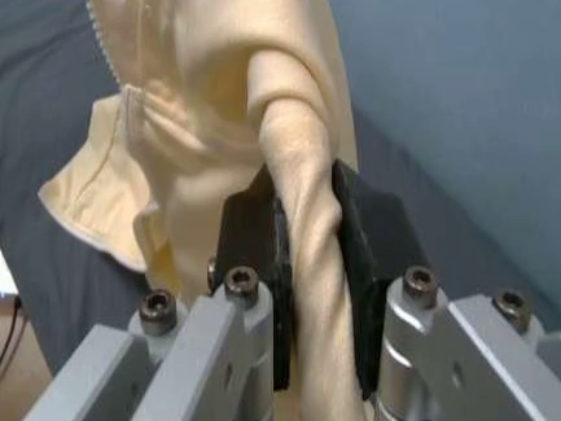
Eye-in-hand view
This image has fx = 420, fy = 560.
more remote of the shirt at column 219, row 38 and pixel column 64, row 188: pixel column 64, row 188
